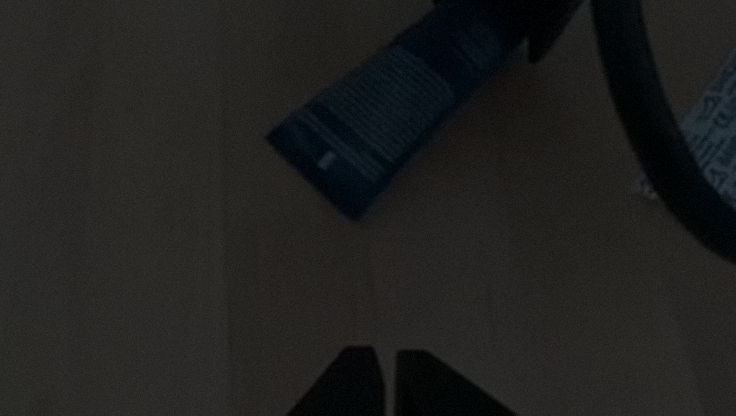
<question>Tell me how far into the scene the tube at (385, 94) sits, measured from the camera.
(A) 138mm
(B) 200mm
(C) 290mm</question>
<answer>(C) 290mm</answer>
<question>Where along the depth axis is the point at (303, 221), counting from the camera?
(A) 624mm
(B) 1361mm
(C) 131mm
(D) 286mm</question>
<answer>(D) 286mm</answer>
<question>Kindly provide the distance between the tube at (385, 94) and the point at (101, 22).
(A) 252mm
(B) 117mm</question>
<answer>(B) 117mm</answer>
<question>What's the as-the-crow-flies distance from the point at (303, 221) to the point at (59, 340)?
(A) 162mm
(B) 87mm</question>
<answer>(B) 87mm</answer>
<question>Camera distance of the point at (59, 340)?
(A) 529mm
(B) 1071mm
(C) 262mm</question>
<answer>(C) 262mm</answer>
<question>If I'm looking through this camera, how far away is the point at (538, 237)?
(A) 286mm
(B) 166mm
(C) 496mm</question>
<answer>(A) 286mm</answer>
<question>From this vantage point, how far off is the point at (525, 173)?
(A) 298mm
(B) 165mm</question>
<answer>(A) 298mm</answer>
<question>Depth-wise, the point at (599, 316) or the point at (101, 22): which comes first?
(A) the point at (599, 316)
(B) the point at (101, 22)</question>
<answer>(A) the point at (599, 316)</answer>
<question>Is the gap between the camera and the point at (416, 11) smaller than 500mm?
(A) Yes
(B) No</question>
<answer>(A) Yes</answer>
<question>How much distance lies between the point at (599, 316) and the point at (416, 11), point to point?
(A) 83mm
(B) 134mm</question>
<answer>(B) 134mm</answer>
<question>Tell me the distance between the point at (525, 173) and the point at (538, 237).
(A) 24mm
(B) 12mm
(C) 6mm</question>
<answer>(A) 24mm</answer>
